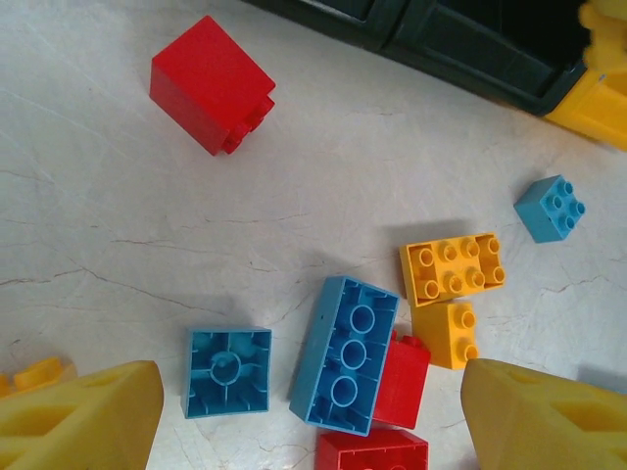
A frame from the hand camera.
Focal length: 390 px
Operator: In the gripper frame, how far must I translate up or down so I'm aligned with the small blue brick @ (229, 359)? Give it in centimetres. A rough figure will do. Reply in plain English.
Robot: In the gripper's frame, the vertical correction needed to align with the small blue brick @ (229, 359) is 4 cm down.
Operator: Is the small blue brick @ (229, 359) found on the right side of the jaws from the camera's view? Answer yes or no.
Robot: no
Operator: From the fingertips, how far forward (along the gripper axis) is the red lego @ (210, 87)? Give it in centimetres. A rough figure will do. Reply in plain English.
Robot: Looking down the gripper's axis, the fingertips are behind the red lego @ (210, 87) by 9 cm.
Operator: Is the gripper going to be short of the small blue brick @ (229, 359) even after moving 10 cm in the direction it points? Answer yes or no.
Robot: no
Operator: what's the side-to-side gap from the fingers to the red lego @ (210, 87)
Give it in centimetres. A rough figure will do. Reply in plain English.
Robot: With respect to the gripper tips, the lateral displacement of the red lego @ (210, 87) is 4 cm left.
